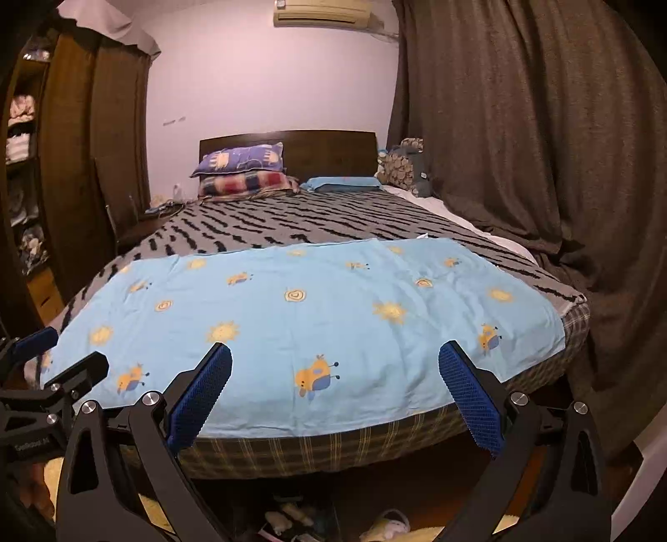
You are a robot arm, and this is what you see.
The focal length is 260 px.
> Estimate depth: the spot at pixel <143, 163>.
162.1 centimeters
> Estimate depth: the light-blue sheet seen at <317, 329>.
39.9 centimeters
> Estimate depth: the bed seen at <292, 229>.
92.0 centimeters
